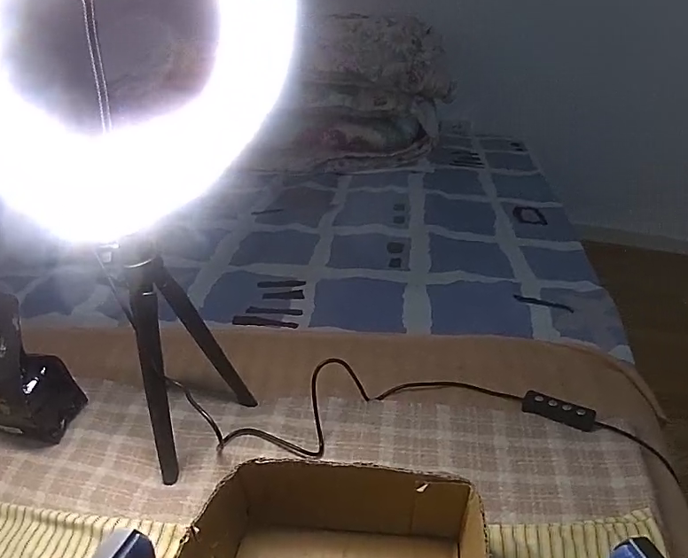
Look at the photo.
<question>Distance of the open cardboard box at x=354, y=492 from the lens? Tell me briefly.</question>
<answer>The distance from the camera to the open cardboard box at x=354, y=492 is 34.4cm.</answer>
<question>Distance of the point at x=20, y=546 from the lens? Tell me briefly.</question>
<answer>The distance from the camera to the point at x=20, y=546 is 34.0cm.</answer>
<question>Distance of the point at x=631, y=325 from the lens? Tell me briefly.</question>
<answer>The distance from the camera to the point at x=631, y=325 is 122.2cm.</answer>
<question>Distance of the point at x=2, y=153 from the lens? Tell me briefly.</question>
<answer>The distance from the camera to the point at x=2, y=153 is 33.7cm.</answer>
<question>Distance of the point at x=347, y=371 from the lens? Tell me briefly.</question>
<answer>The distance from the camera to the point at x=347, y=371 is 53.1cm.</answer>
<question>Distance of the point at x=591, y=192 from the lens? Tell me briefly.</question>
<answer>The distance from the camera to the point at x=591, y=192 is 157.5cm.</answer>
